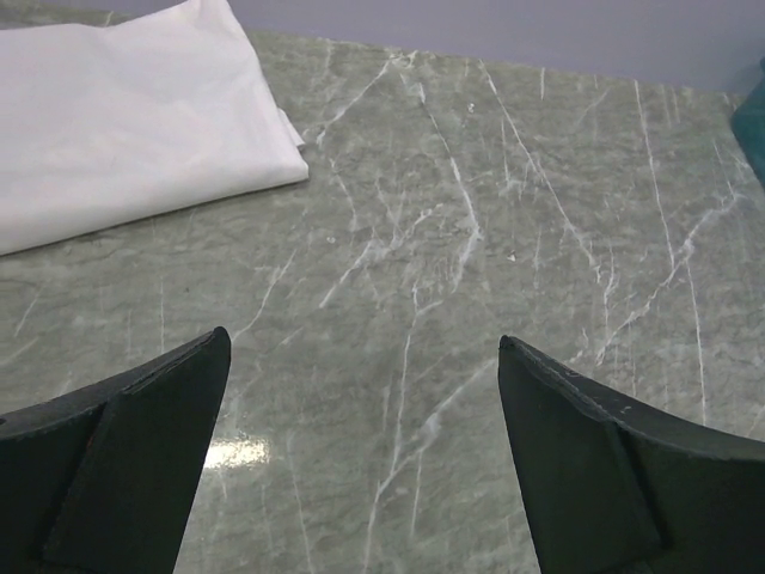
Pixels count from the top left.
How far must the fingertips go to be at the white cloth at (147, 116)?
Distance is 34.6 centimeters.

